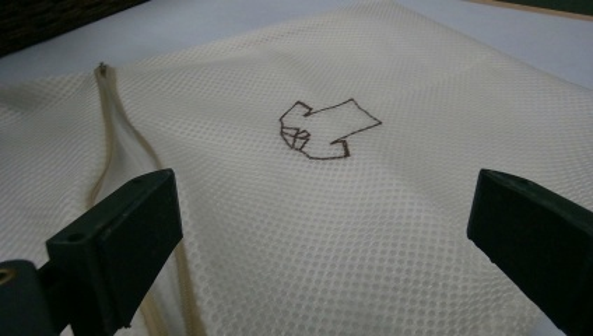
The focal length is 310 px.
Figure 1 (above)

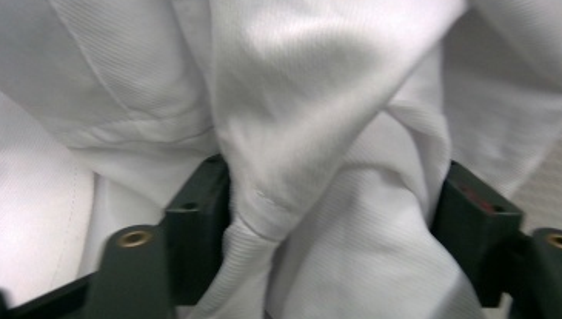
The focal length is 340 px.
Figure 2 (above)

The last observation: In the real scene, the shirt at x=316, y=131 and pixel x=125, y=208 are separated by 84 mm, point to point.
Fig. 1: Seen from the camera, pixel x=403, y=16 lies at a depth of 324 mm.
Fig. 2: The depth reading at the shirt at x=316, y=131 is 66 mm.
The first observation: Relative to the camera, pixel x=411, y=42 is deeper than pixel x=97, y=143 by 96 mm.
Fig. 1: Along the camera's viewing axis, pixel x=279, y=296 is 132 mm out.
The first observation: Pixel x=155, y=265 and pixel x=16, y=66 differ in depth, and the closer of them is pixel x=155, y=265.
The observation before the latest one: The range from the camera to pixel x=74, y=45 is 291 mm.
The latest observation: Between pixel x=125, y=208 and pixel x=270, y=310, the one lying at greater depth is pixel x=125, y=208.
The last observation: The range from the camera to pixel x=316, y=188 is 70 mm.
